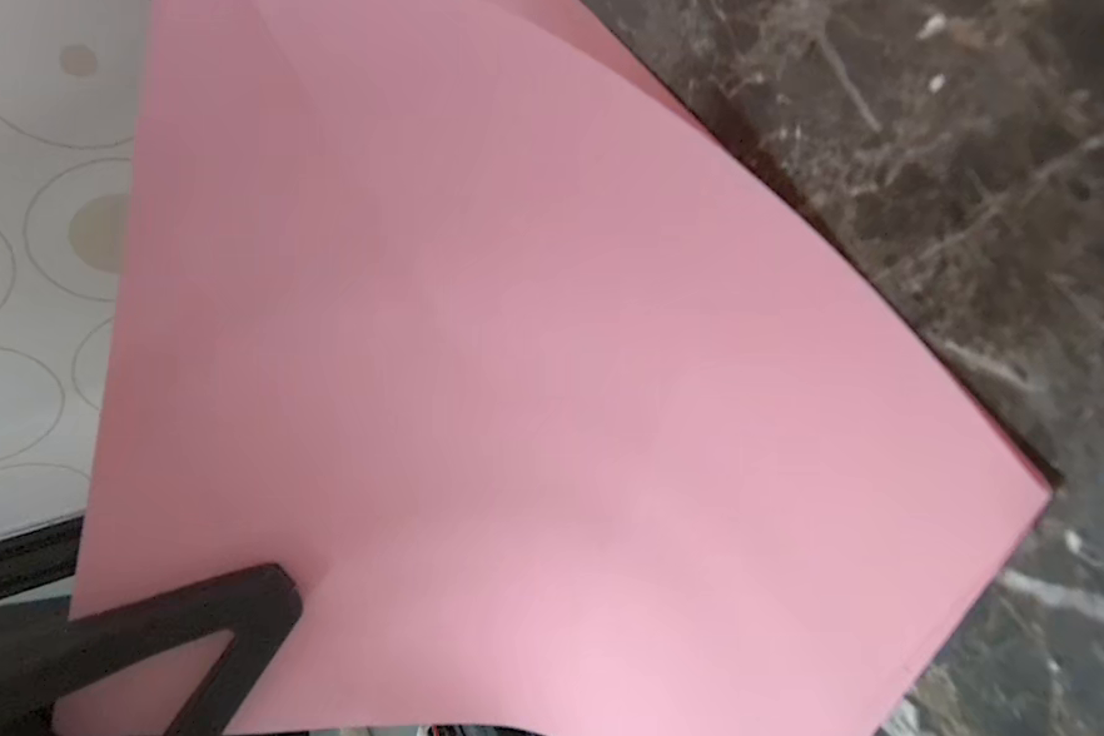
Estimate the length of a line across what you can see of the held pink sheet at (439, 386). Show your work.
True span ≈ 16.9 cm
Edges: (134, 153), (880, 725)
Apparent span = √((880 − 134)² + (725 − 153)²) = 940 px
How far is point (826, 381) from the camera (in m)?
0.135
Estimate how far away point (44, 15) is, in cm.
44.5
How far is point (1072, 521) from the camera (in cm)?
10.5
